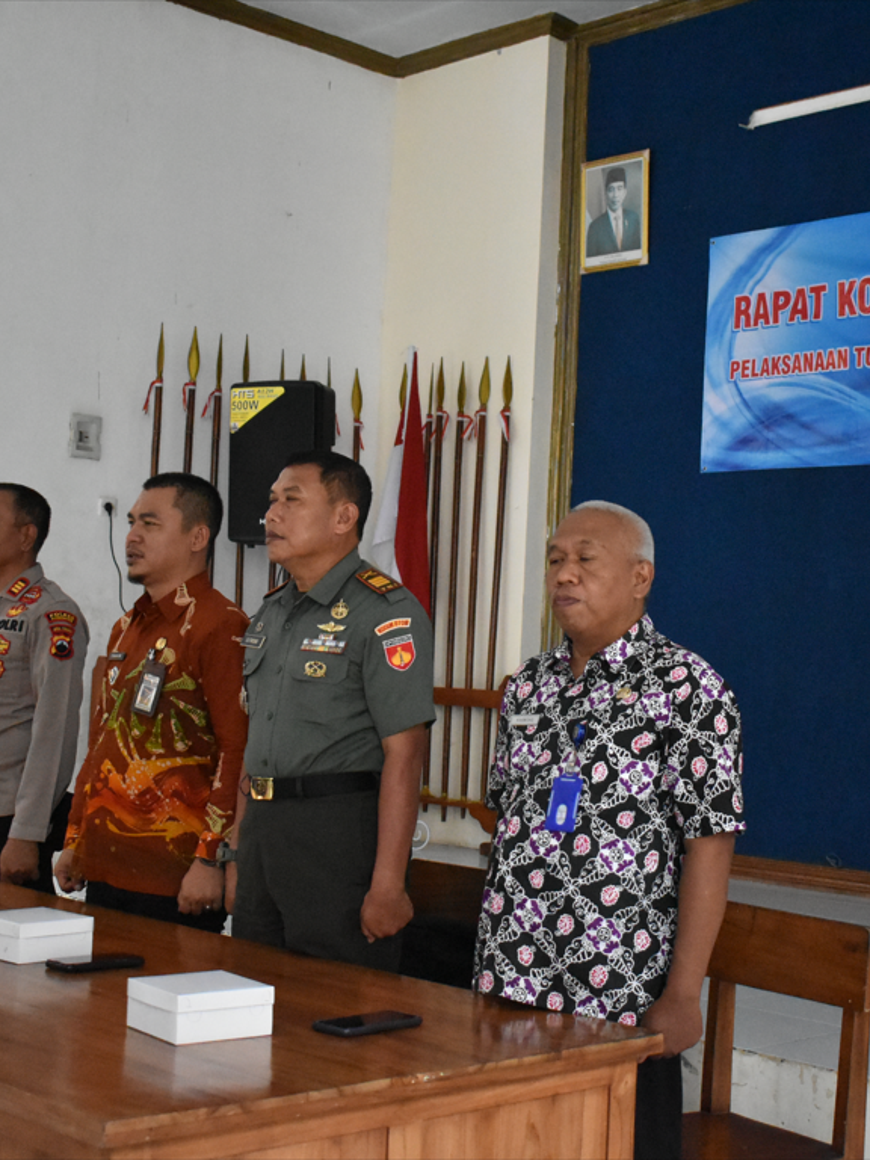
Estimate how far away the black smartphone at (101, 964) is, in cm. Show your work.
Edges: (45, 967), (144, 959)
True size across the line of sight ≈ 12.9 cm
Size in pixels = √((144 − 45)² + (967 − 959)²) = 99 px
Focal length ≈ 1540 px
Depth = focal length × true size / size in pixels = 1540 × 12.9 / 99 = 200.7 cm
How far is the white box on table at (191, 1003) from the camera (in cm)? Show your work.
Edges: (126, 1013), (274, 1002)
True size across the line of sight ≈ 15.8 cm
Size in pixels = √((274 − 126)² + (1013 − 1002)²) = 148 px
Depth = focal length × true size / size in pixels = 1540 × 15.8 / 148 = 164.4 cm
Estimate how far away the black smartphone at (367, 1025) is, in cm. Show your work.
Edges: (315, 1031), (419, 1016)
True size across the line of sight ≈ 11.5 cm
Size in pixels = √((419 − 315)² + (1031 − 1016)²) = 105 px
Depth = focal length × true size / size in pixels = 1540 × 11.5 / 105 = 168.7 cm
